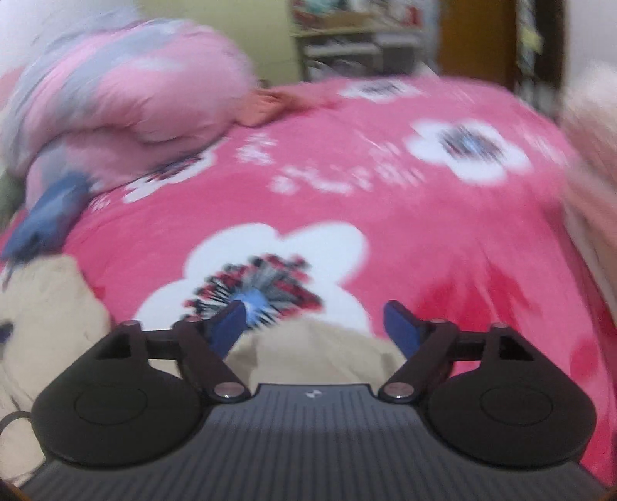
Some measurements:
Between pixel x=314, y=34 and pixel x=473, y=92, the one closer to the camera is pixel x=473, y=92.
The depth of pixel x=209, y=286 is 29.3 centimeters.
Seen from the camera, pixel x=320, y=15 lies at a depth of 150.8 centimeters.
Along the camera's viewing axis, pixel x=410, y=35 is 145.2 centimeters out.
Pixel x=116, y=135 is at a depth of 48.9 centimeters.
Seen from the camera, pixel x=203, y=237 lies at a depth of 35.4 centimeters.
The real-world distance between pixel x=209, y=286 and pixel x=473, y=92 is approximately 91.2 centimeters.
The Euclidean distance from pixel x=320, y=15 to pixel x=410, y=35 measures 61.3 centimeters.
